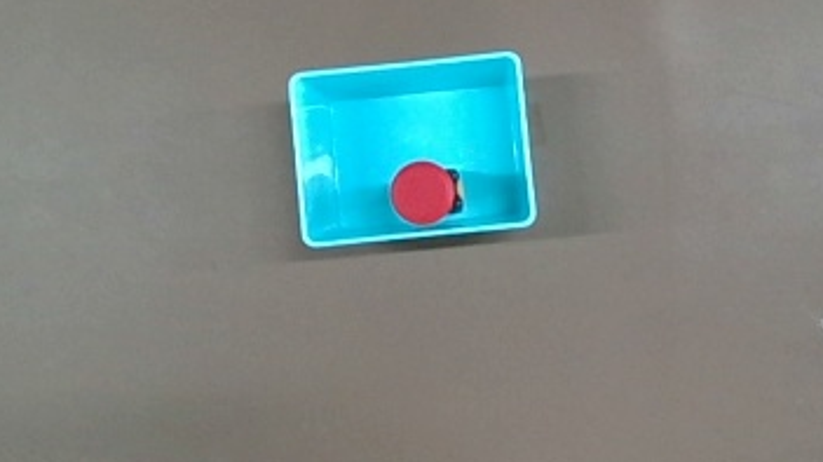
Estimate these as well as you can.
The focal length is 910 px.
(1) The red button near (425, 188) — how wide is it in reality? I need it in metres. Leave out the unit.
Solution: 0.040
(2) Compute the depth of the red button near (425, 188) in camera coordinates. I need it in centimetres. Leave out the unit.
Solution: 54.4
